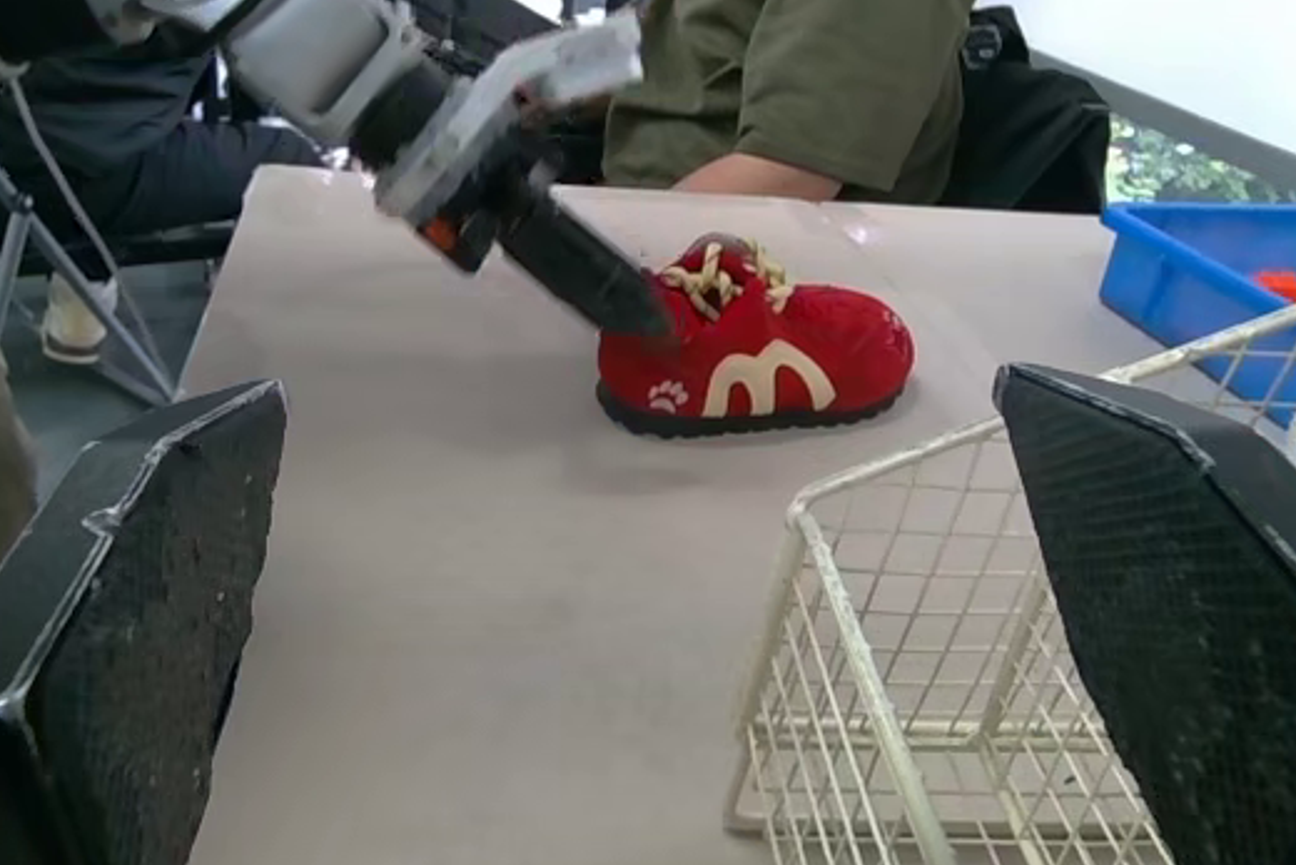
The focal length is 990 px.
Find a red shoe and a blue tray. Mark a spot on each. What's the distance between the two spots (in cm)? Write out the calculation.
Red shoe: at (768, 352), depth ≈ 39.7 cm
Blue tray: at (1185, 265), depth ≈ 51.2 cm
Offset in the image plane ≈ 25.0 cm
Depth offset = 51.2 − 39.7 = 11.5 cm
Total distance = √(offset in the image plane² + depth offset²) = √(25.0² + 11.5²) = 27.5 cm
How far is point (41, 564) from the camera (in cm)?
6.4
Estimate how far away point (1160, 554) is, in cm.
7.5
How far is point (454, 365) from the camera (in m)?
0.44
